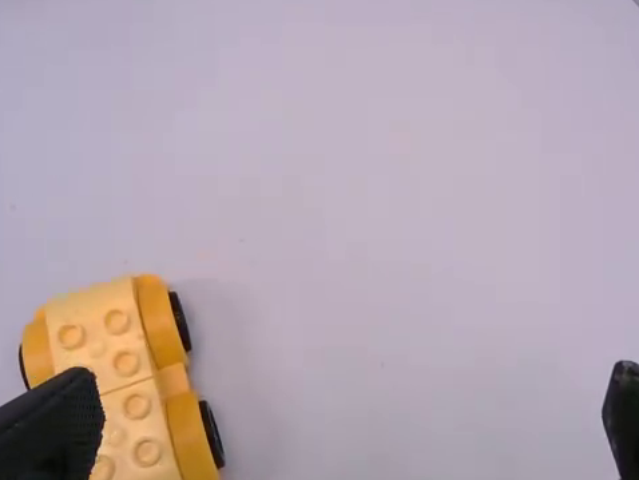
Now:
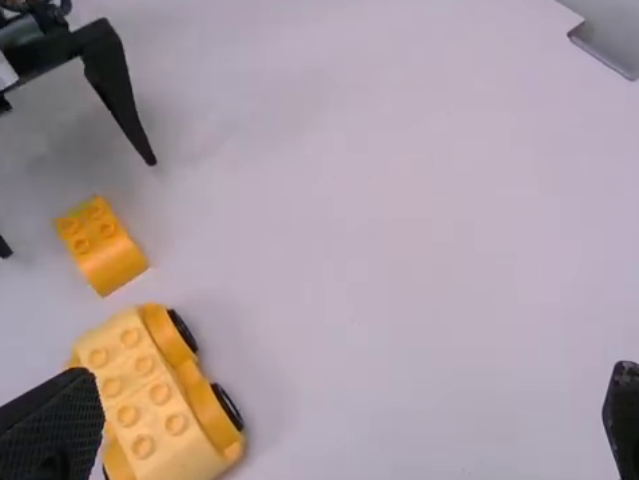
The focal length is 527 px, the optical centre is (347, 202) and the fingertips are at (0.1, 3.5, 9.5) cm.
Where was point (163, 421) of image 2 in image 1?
[132, 443]
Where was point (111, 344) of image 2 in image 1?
[91, 322]
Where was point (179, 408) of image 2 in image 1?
[156, 432]
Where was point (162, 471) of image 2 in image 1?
out of view
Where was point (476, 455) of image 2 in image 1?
out of view
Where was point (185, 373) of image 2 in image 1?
[170, 378]
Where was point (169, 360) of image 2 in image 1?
[156, 358]
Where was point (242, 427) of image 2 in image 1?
[223, 463]
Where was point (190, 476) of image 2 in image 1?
out of view
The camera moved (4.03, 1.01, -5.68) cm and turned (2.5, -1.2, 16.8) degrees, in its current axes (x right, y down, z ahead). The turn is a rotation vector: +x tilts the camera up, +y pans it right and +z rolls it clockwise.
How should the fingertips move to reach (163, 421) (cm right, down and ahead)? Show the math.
Same point in image 1: (132, 443)
Lens distortion: small
With the camera's turn undone = (132, 443) rotated by (-2.5, 1.2, -16.8) degrees = (223, 521)
Shift in y = 521 - 421 = 100 px
Pixels from centre = 521 - 202 = 319 px
Depth = (focal length × move down - pixels from centre × move ahead) / shift = (527 × 1.01 - 319 × (-5.68)) / 100 = (532.27 - (-1811.92)) / 100 = 2344.19 / 100 = 23.4 cm
Right of the camera ≈ -8.3 cm
Down from the camera ≈ 9.8 cm
Offset = (right, down, depth) - fingertips = (-8.3, 9.8, 23.4) - (0.1, 3.5, 9.5) = (-8.4, 6.3, 13.9) cm
Between the fingers? no
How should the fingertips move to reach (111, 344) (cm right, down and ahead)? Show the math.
Same point in image 1: (91, 322)
Lens distortion: small
With the camera's turn undone = (91, 322) rotated by (-2.5, 1.2, -16.8) degrees = (150, 413)
Shift in y = 413 - 344 = 69 px
Pixels from centre = 413 - 202 = 211 px
Depth = (focal length × move down - pixels from centre × move ahead) / shift = (527 × 1.01 - 211 × (-5.68)) / 69 = (532.27 - (-1198.48)) / 69 = 1730.75 / 69 = 25.1 cm
Right of the camera ≈ -11.4 cm
Down from the camera ≈ 6.8 cm
Offset = (right, down, depth) - fingertips = (-11.4, 6.8, 25.1) - (0.1, 3.5, 9.5) = (-11.5, 3.3, 15.6) cm
Between the fingers? no
